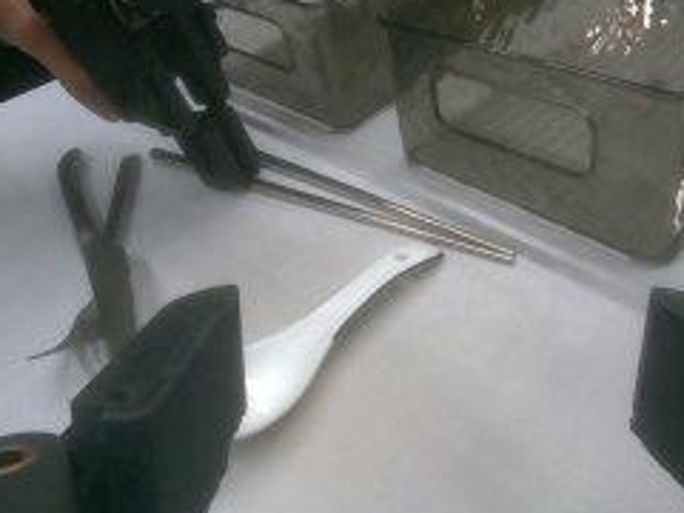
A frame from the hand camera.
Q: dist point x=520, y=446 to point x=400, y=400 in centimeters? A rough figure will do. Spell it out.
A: five centimetres
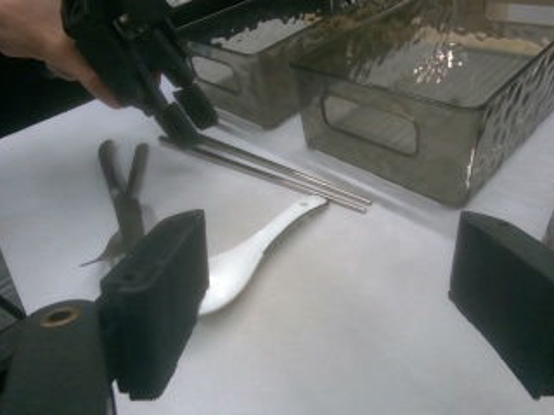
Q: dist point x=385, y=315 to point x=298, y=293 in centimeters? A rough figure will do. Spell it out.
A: five centimetres
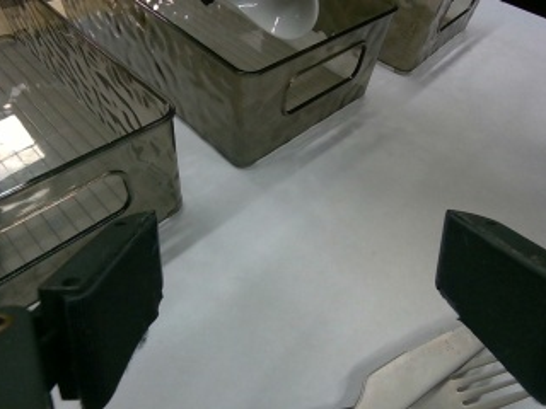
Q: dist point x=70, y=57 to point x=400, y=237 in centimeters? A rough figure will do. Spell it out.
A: twenty-five centimetres
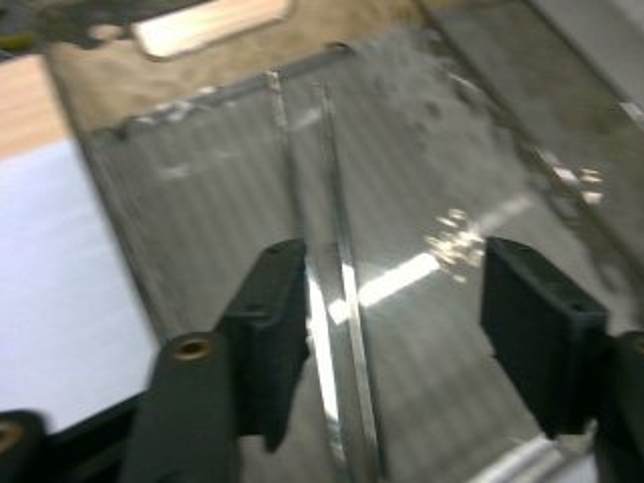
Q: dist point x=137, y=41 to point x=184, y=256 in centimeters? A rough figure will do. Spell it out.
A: eleven centimetres
